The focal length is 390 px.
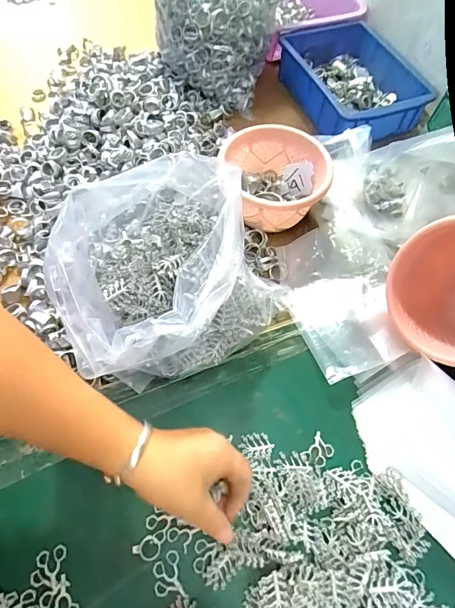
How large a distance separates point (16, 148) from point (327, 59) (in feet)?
1.874

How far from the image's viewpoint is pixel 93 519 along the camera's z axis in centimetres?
36.9

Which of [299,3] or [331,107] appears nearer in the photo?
[331,107]

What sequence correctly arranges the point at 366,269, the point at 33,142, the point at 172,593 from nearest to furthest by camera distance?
the point at 172,593 < the point at 366,269 < the point at 33,142

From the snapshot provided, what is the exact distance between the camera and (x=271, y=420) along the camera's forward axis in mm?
424

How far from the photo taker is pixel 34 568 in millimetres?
348

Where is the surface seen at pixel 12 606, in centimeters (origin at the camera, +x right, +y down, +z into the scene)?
(-18.2, 25.7, 33.1)

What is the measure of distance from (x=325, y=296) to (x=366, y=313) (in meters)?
0.053

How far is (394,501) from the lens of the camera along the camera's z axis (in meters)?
0.383

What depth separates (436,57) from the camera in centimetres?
62.6

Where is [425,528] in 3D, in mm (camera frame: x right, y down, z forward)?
(189, 214, 371)

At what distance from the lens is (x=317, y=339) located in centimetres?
45.5

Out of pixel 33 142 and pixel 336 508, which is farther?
pixel 33 142

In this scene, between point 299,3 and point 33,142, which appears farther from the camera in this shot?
point 299,3

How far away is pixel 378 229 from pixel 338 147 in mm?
149

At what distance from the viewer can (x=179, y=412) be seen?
419 mm

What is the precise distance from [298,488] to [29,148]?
1.945 ft

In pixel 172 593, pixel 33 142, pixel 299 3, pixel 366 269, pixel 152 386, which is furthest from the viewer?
pixel 299 3

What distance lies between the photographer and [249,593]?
0.347 metres

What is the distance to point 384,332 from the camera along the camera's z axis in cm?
45.6

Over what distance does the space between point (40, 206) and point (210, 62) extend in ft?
1.160

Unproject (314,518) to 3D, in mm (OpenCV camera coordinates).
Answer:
(84, 205, 373)

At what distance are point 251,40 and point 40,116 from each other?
36.3 centimetres
